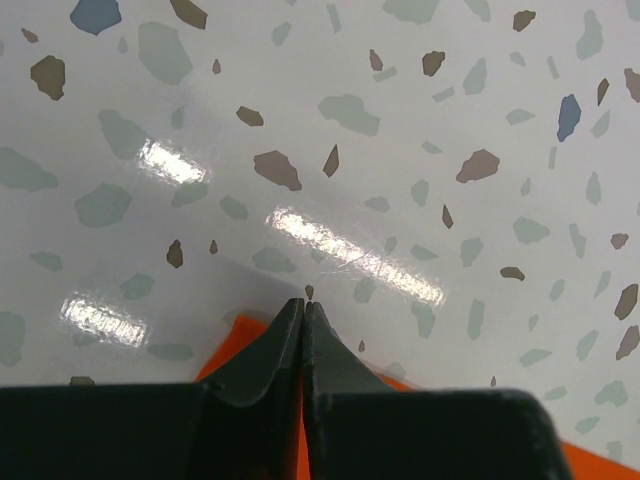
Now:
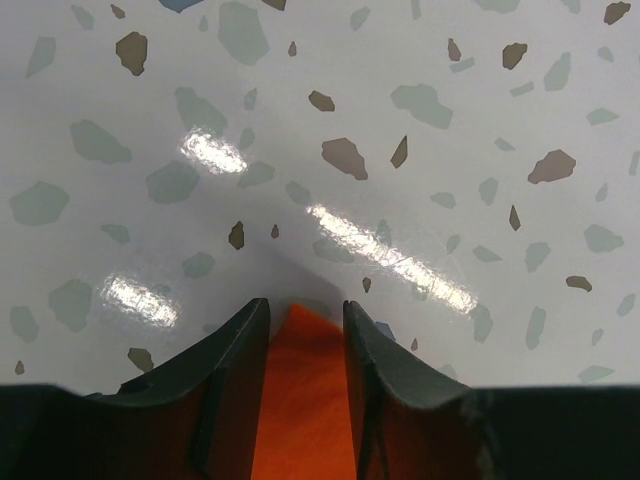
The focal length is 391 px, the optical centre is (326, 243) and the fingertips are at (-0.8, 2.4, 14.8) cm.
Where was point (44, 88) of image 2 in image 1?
out of view
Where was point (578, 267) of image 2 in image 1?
[510, 258]
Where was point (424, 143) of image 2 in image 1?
[354, 151]
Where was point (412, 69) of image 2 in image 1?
[337, 80]
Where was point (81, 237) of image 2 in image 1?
[9, 268]
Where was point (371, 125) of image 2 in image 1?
[301, 137]
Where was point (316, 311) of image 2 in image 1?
[261, 322]
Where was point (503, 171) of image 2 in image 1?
[432, 173]
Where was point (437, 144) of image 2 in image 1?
[367, 151]
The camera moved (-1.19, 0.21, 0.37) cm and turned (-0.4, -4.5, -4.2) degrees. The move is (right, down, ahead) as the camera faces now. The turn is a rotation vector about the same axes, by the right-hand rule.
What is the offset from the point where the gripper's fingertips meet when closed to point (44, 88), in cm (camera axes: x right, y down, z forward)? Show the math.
Same point in image 1: out of view, so can't triangulate
Depth ≈ 13.0 cm
Right of the camera = (x - centre x) · depth / focal length = (44 - 326) · 13.0 / 391 = -9.4 cm
Down from the camera = (y - centre y) · depth / focal length = (88 - 243) · 13.0 / 391 = -5.2 cm
Offset = (right, down, depth) - fingertips = (-9.4, -5.2, 13.0) - (-0.8, 2.4, 14.8) = (-8.6, -7.6, -1.8) cm
Between the fingers? no
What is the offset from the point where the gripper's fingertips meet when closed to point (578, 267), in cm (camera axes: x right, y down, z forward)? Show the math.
Same point in image 1: (510, 258)
Lens distortion: small
Corrected for the turn = (510, 258) rotated by (0.4, 4.5, 4.2) degrees = (547, 271)
Shift in x = 547 - 578 = -31 px
Pixels from centre = 547 - 326 = 221 px
Depth = (focal length · move right - pixels from centre · move ahead) / shift = (391 · (-1.19) - 221 · 0.37) / (-31) = (-465.29 - 81.77) / (-31) = -547.06 / (-31) = 17.6 cm
Right of the camera ≈ 11.5 cm
Down from the camera ≈ 1.1 cm
Offset = (right, down, depth) - fingertips = (11.5, 1.1, 17.6) - (-0.8, 2.4, 14.8) = (12.3, -1.3, 2.8) cm
Between the fingers? no
